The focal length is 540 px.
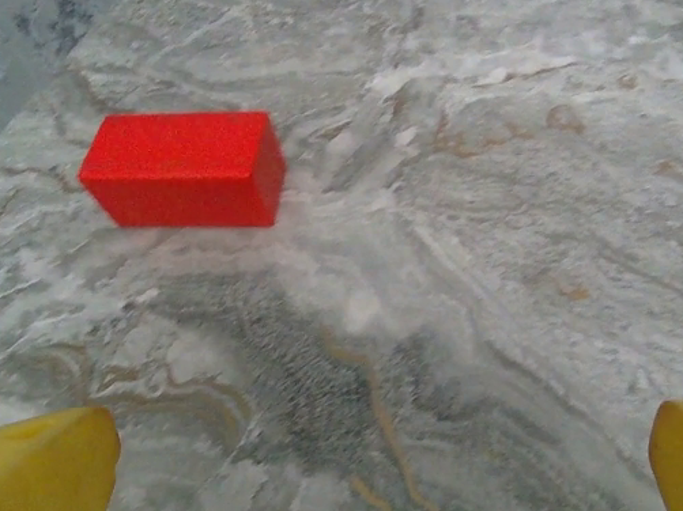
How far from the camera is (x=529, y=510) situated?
13.3 cm

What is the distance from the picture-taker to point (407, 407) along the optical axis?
151mm

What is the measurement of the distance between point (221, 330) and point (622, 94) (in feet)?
0.571

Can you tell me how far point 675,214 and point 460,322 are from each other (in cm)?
8.3

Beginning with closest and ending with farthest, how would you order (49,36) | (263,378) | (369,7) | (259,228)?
(263,378)
(259,228)
(369,7)
(49,36)

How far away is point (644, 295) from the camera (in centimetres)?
15.7

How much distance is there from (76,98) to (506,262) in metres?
0.204

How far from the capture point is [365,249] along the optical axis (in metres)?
0.180

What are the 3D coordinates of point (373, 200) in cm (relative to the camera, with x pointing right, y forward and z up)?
(1.2, 19.1, 2.0)

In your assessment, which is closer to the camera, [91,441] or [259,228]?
[91,441]

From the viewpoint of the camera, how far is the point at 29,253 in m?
0.201

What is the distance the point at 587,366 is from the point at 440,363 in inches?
1.64

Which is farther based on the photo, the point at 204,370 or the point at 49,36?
the point at 49,36

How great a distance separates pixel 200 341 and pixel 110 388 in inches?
1.17

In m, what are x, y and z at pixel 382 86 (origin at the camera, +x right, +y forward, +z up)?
(0.018, 0.222, 0.071)

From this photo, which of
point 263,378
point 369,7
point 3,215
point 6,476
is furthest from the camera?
point 369,7

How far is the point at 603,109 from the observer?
0.198 m

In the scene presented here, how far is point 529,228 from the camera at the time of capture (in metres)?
0.175

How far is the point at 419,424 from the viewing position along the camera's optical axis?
5.83 inches

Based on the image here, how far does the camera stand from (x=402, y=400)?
0.152 meters

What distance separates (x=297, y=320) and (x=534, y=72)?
5.53 inches

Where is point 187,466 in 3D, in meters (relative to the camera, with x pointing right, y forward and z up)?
(-0.043, 0.152, -0.059)
